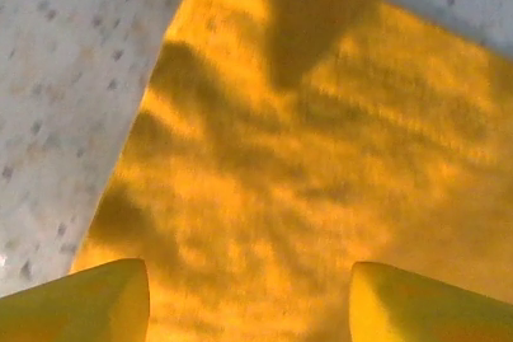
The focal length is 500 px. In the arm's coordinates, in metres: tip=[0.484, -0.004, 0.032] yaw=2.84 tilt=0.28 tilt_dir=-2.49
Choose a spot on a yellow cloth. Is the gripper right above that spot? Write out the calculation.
Yellow cloth: at (319, 131)
Where the gripper would land: (236, 244)
Error right in the image ≈ 0.017 m
Error up in the image ≈ 0.025 m
Image right, in the arm's axes = (cos(yaw), sin(yaw)) = (cos(2.84), sin(2.84)) = (-0.955, 0.297)
Image up, in the arm's axes = (-sin(yaw), cos(yaw)) = (-0.297, -0.955)
Move = error right × image right + error up × image up = 0.017 × (-0.955, 0.297) + 0.025 × (-0.297, -0.955) = (-0.024, -0.019) m
New position = tip + move = (0.484, -0.004) + (-0.024, -0.019) = (0.460, -0.023) m
Distance to move = √((-0.024)² + (-0.019)²) = 0.031 m
Lined up (within 0.02 m)? 0.031 ≥ 0.02, so no
